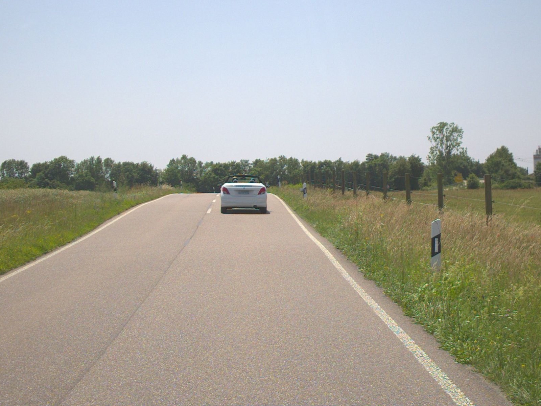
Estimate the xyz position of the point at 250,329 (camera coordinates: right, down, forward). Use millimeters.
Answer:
(-199, 1249, 11575)

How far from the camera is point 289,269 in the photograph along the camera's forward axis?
61.3ft

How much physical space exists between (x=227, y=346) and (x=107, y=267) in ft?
31.5

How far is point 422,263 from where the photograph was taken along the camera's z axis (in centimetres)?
1568

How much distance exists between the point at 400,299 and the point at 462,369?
5098mm

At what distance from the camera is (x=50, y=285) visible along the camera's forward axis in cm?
1724

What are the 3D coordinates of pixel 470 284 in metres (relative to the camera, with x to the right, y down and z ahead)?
(2.21, 0.89, 12.79)

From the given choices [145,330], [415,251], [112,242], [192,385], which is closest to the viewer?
[192,385]

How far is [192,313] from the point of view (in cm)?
1289

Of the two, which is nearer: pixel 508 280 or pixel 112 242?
pixel 508 280

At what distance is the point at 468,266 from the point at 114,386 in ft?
19.7

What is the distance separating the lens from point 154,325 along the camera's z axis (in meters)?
11.9

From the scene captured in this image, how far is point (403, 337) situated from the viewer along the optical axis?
35.9ft

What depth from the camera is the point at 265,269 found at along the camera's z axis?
737 inches

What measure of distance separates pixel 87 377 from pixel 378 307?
5386 millimetres

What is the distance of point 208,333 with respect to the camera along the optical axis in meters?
11.3

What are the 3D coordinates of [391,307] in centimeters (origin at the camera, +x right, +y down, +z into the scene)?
(142, 122, 1361)

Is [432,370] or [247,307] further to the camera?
[247,307]

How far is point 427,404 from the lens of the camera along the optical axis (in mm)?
7907

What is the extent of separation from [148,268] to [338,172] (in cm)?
4350

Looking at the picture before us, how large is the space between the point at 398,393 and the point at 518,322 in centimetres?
222

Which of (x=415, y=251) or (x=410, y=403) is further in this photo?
(x=415, y=251)

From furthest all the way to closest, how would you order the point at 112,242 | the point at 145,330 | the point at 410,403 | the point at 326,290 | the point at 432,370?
1. the point at 112,242
2. the point at 326,290
3. the point at 145,330
4. the point at 432,370
5. the point at 410,403
